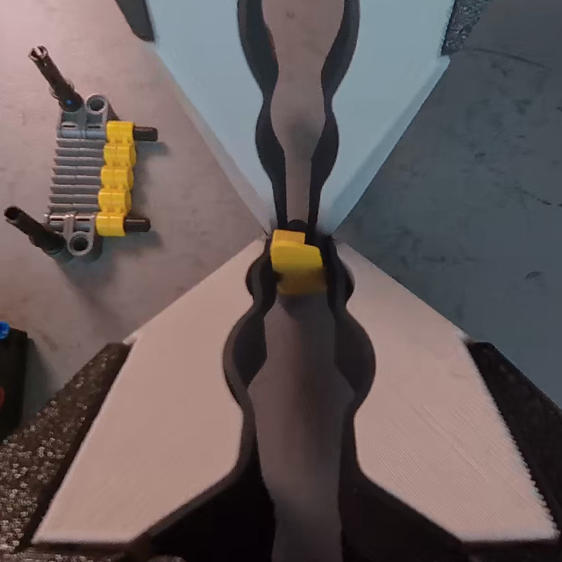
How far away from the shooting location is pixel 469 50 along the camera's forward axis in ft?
0.606

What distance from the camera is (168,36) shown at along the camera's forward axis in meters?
0.109

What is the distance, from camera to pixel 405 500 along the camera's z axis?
0.217 feet

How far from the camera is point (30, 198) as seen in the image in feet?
0.572

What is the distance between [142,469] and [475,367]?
0.189ft

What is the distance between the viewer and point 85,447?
7.7 cm

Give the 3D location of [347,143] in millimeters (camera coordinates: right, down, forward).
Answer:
(16, -33, 122)

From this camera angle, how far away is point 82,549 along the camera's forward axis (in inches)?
2.49

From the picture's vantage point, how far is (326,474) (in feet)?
0.488

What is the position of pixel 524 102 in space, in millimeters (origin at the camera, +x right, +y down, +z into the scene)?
(88, -63, 179)

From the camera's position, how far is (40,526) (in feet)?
0.216

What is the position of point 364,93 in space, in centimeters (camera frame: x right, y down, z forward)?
(1.9, -4.1, 11.3)

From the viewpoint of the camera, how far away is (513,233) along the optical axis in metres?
0.166
